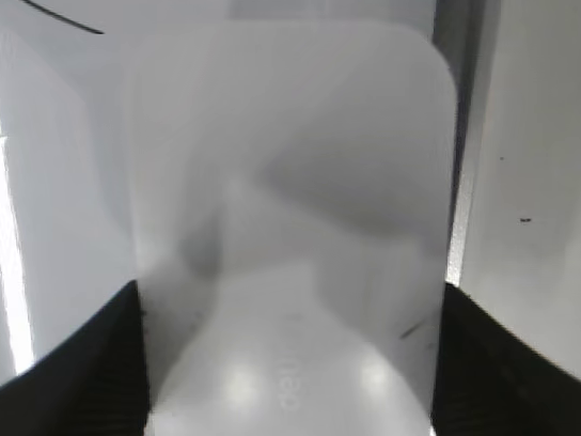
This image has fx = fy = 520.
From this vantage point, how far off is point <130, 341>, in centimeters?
9.7cm
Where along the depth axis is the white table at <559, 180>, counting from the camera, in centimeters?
16.9cm
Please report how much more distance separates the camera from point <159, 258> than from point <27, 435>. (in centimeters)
3.7cm
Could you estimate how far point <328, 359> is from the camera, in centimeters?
10.9cm
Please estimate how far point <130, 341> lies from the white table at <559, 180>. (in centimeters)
14.0cm
